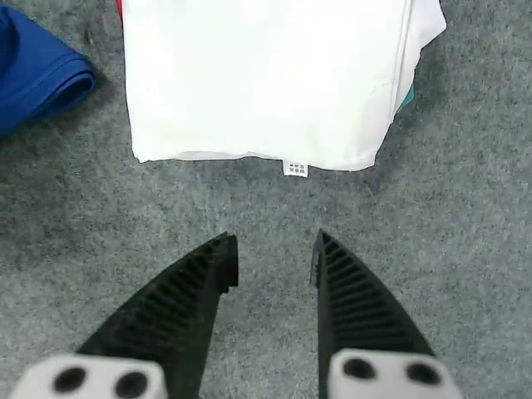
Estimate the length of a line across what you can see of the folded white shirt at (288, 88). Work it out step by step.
Physical size ≈ 16.1 cm
Edges: (125, 88), (412, 88)
Size in the image = 412 - 125 = 287 px
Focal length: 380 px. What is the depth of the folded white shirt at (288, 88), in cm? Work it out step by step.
Distance = focal length · physical size / size in the image = 380 · 16.1 / 287 = 21.3 cm
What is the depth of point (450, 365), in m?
0.313
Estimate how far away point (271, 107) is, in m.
0.208
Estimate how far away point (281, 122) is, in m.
0.209
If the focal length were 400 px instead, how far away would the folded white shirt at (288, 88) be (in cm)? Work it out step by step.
Distance = focal length · physical size / size in the image = 400 · 16.1 / 287 = 22.4 cm
